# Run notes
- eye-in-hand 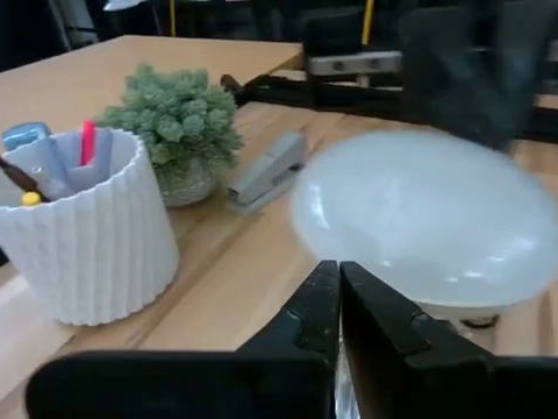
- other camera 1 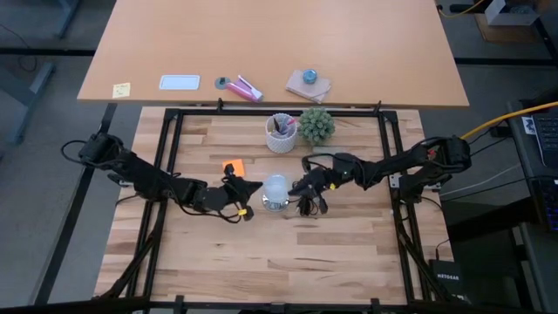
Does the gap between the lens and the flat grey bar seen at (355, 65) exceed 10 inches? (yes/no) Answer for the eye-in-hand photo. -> no
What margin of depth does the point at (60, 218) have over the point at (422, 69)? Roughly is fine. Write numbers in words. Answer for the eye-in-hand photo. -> two inches
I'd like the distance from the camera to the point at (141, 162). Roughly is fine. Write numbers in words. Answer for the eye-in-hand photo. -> eleven inches
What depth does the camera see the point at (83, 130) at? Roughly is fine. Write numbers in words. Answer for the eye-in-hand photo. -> twelve inches
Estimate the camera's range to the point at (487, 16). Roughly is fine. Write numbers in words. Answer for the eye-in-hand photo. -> seven inches
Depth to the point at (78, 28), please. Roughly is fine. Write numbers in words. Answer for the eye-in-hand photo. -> one hundred fifty-three inches
